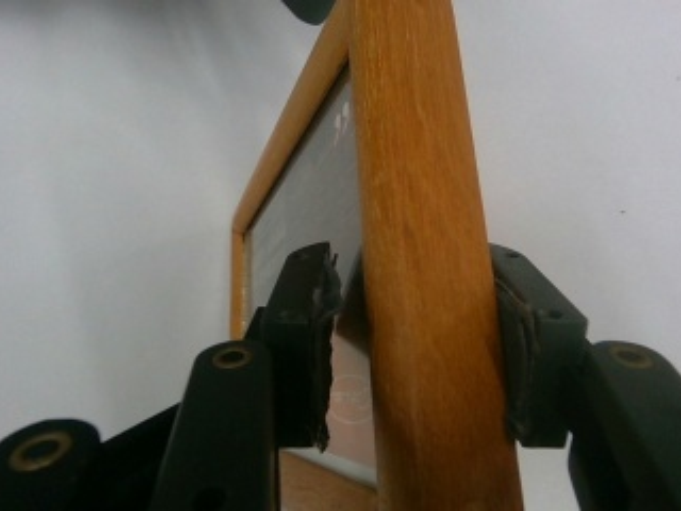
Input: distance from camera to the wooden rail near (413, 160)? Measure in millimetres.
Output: 87 mm.
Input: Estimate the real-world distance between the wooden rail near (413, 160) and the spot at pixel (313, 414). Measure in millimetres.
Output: 49 mm.
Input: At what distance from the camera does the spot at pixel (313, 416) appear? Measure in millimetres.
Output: 78 mm.
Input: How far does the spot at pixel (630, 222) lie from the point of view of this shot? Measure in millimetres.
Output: 249 mm.
